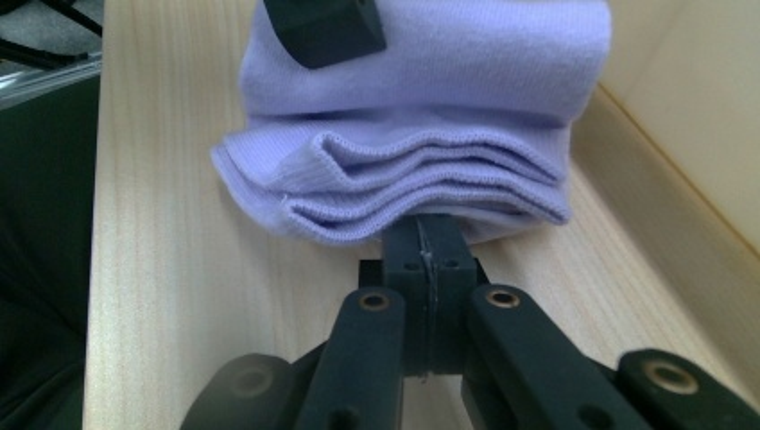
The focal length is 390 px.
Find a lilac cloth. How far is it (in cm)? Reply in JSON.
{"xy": [418, 129], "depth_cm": 8.4}
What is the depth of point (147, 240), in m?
0.124
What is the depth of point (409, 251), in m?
0.075
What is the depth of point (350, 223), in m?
0.086
